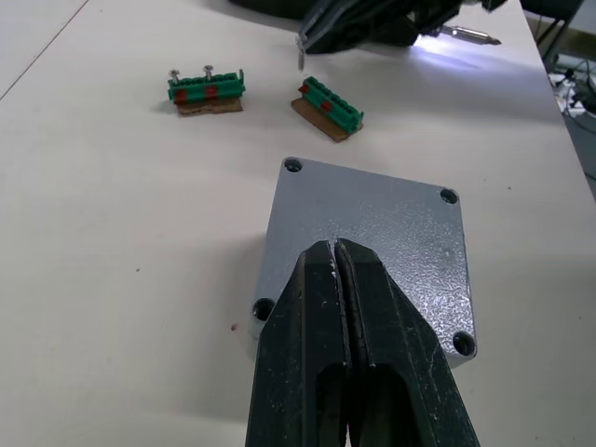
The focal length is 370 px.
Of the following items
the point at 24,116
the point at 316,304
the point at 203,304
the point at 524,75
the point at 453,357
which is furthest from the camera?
the point at 524,75

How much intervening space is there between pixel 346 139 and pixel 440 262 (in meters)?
0.139

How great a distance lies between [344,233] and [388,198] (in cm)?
2.6

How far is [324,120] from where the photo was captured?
0.251 meters

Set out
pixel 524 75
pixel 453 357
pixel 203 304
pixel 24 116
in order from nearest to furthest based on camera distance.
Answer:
pixel 453 357 < pixel 203 304 < pixel 24 116 < pixel 524 75

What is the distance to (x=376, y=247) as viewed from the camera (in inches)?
5.16

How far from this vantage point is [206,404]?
0.147 m

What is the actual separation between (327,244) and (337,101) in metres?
0.169

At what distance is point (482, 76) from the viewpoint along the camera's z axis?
0.319 metres

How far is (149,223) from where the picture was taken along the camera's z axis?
0.192m

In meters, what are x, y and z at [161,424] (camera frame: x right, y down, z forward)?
(-0.053, 0.078, 0.141)

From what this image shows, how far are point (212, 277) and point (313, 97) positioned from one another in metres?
0.142

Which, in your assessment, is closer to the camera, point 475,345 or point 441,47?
point 475,345

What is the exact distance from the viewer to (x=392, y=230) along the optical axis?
0.444ft

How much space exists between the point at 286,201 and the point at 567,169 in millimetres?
243

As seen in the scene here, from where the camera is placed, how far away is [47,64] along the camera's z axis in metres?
0.253

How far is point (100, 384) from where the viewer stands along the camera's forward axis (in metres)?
0.147

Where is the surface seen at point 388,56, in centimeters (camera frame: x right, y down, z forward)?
(7.8, -14.3, 31.3)

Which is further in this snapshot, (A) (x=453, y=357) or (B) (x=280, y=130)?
(B) (x=280, y=130)

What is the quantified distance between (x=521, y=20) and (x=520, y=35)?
1.25 inches

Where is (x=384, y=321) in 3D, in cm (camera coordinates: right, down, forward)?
(1.5, 1.7, 6.3)

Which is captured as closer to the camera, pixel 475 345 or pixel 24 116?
pixel 475 345

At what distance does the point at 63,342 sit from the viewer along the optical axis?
0.155m
